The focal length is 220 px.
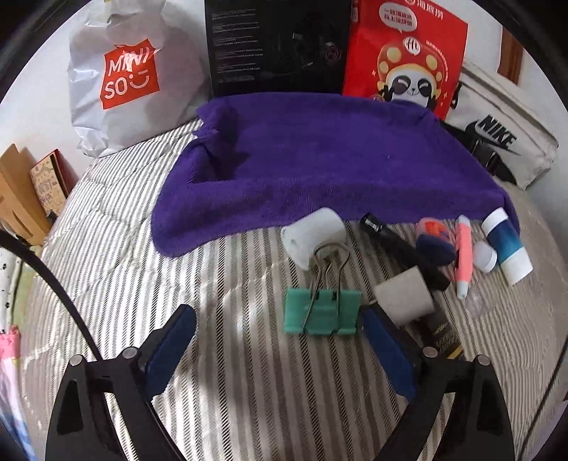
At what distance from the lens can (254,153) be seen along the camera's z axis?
207 mm

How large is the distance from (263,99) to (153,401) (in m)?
0.33

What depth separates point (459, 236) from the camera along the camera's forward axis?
145 mm

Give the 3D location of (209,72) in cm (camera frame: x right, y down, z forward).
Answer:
(-10.6, -26.2, 23.8)

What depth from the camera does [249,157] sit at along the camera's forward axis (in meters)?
0.20

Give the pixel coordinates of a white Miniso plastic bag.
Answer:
(121, 78)

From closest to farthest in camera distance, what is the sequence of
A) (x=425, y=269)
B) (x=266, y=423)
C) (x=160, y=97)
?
(x=266, y=423) → (x=425, y=269) → (x=160, y=97)

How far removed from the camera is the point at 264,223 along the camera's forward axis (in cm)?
15.3

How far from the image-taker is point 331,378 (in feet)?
0.33

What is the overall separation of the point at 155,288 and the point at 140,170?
0.548ft

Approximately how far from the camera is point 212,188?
0.13m

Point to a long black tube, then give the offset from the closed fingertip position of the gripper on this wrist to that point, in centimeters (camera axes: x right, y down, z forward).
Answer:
[401, 248], offset (8.2, -3.3, 0.0)

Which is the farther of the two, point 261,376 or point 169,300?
point 169,300

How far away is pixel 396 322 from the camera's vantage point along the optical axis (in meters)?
0.10

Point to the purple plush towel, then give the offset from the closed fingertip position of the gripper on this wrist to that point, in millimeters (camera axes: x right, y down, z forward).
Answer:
[320, 167], offset (38, -109, 63)

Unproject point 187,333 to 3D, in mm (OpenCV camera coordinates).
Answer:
(-47, 44, 97)

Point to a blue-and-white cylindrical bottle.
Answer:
(508, 248)

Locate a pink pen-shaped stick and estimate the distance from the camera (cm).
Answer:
(465, 255), 13.1 cm

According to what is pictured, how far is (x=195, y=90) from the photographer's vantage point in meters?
0.25

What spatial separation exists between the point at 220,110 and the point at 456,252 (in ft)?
0.94

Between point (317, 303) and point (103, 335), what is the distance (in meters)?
0.15

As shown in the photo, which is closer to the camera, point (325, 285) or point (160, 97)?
point (325, 285)

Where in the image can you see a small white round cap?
(485, 256)
